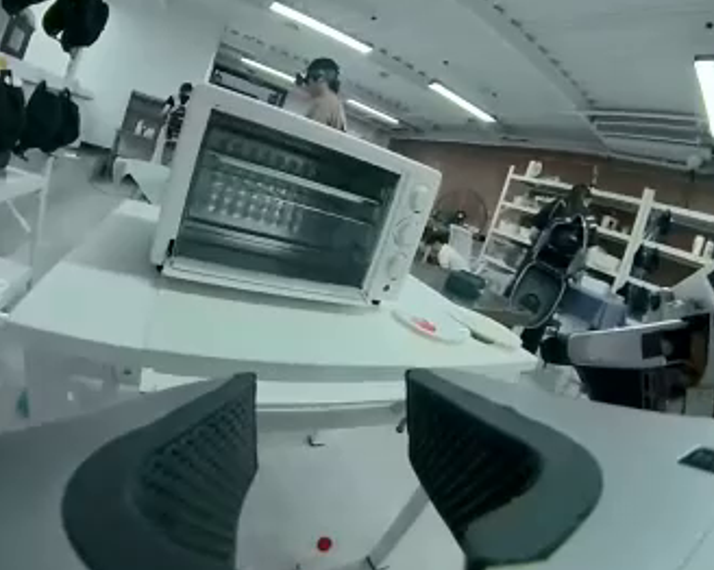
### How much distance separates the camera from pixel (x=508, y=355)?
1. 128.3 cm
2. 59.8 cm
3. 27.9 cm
2

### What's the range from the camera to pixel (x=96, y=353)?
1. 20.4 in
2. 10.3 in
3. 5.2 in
2

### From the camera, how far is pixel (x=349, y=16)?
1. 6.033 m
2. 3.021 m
2

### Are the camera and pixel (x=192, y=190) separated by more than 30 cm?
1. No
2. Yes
2

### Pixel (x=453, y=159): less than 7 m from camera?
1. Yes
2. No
1

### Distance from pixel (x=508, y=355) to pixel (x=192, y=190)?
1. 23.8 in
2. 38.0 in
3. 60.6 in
1

